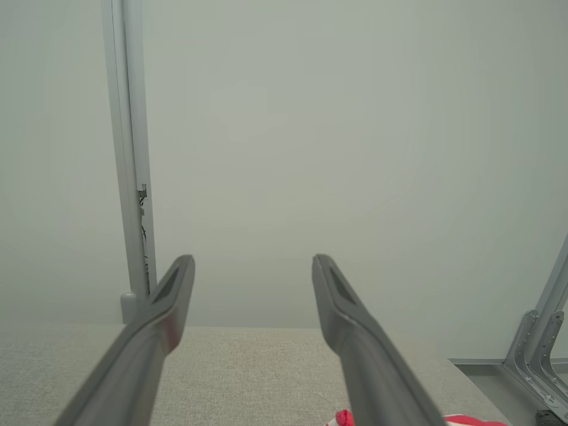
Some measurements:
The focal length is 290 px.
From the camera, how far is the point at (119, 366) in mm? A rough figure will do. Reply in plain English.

56 millimeters or so.

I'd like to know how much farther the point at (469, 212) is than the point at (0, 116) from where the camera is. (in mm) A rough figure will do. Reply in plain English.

Something like 176 millimeters.

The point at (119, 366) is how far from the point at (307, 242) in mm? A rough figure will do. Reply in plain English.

Straight line: 612 millimeters.

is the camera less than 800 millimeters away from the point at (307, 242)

Yes.

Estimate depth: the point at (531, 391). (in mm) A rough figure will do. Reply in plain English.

Roughly 709 millimeters.

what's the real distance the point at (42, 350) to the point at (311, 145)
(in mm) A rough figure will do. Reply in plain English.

~546 millimeters

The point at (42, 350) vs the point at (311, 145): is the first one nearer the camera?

Yes.

